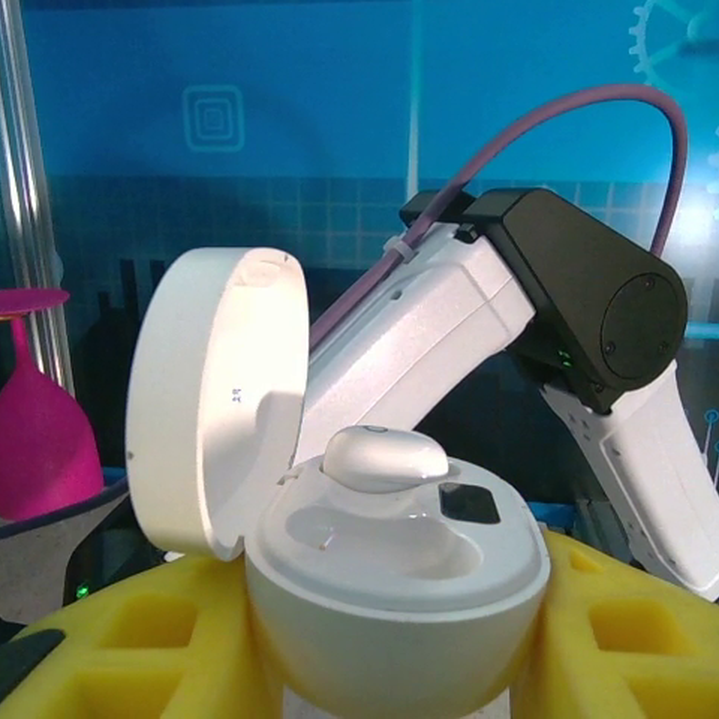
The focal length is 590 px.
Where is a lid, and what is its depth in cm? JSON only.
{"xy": [240, 367], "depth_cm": 9.1}
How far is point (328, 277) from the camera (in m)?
0.74
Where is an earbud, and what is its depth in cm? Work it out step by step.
Position in the image: (376, 460)
Endpoints: (326, 454), (448, 468)
Size in pixels = sqrt((448 - 326)^2 + (468 - 454)^2) = 123 px
True size: about 1.8 cm
Distance from the camera = focal length * true size / size in pixels = 590 * 1.8 / 123 = 8.6 cm
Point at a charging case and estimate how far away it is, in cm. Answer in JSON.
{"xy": [396, 599], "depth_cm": 6.1}
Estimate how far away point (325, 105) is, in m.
0.69
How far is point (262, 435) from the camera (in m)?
0.10
